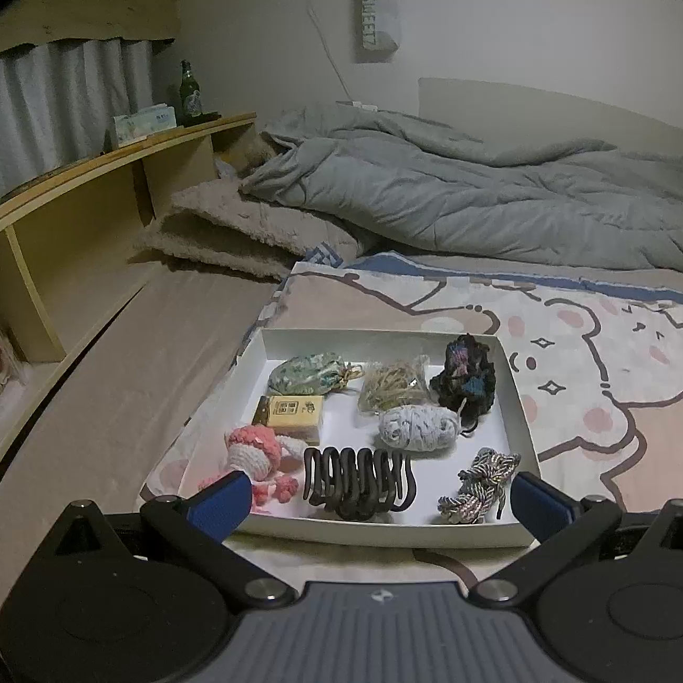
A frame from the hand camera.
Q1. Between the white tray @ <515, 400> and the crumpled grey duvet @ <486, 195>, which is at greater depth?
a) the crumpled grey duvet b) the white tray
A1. a

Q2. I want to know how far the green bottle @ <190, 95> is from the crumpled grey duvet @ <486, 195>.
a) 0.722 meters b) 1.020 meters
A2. b

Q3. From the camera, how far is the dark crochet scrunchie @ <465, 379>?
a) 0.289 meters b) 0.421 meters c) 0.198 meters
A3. b

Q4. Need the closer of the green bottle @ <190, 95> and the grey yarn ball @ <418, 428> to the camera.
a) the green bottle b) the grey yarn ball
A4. b

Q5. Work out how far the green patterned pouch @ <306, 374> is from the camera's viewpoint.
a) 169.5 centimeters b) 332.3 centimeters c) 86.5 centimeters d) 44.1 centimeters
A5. d

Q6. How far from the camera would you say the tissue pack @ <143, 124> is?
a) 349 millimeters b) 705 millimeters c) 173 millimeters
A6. b

